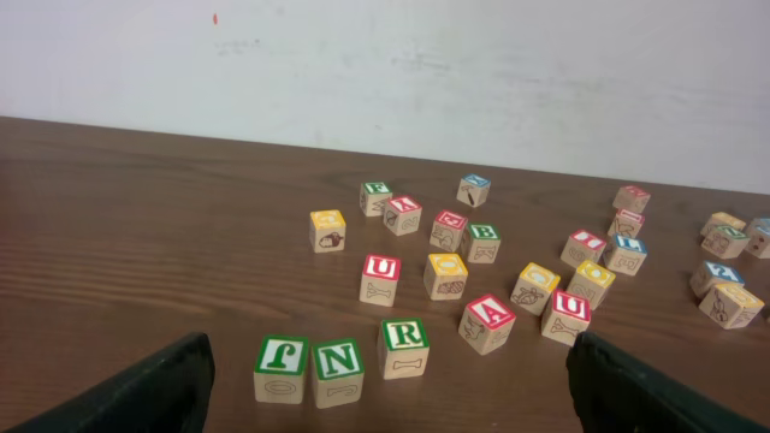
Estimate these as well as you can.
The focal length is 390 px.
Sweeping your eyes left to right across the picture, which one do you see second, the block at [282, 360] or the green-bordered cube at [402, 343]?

The green-bordered cube

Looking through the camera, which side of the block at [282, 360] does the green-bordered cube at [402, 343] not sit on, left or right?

Left

